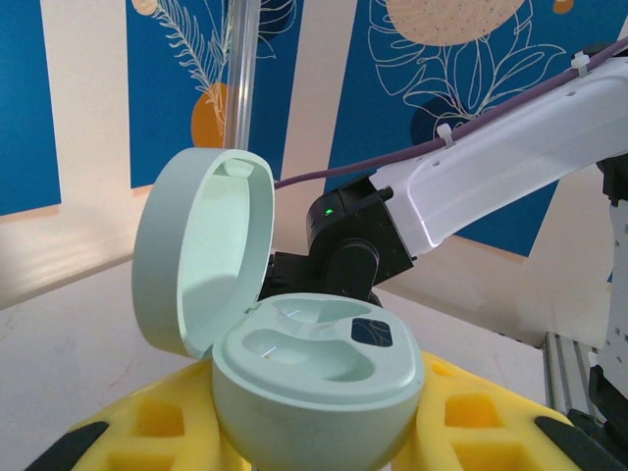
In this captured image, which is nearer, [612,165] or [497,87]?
[612,165]

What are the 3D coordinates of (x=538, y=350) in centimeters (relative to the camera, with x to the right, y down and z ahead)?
(37.6, 19.7, 64.4)

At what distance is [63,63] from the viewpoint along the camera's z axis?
528 mm

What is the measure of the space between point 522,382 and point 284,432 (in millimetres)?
616

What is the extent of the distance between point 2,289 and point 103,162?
23.6 cm

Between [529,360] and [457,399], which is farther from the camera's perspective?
[529,360]

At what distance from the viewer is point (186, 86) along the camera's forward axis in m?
0.737

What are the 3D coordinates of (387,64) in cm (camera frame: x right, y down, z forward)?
(13.4, -31.5, 71.5)

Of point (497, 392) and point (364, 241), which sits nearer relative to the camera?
point (497, 392)

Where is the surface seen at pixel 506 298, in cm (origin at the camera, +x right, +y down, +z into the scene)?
(36.3, 12.4, 72.6)

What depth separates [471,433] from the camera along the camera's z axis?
0.064 metres

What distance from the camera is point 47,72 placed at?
1.686 feet

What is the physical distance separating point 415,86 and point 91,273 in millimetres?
662

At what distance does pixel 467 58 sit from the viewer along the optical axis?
654 millimetres

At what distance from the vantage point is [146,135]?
687mm

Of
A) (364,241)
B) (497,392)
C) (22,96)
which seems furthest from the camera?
(22,96)

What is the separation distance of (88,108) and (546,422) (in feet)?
2.219

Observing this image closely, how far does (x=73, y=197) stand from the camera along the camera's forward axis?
599mm

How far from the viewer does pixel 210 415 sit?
7.1cm

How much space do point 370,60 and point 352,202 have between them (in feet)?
1.820

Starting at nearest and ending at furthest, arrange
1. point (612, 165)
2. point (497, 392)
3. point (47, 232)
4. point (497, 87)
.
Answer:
point (497, 392), point (612, 165), point (47, 232), point (497, 87)

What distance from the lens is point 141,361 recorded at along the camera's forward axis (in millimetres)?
486

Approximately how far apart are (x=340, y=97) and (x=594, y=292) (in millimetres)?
581
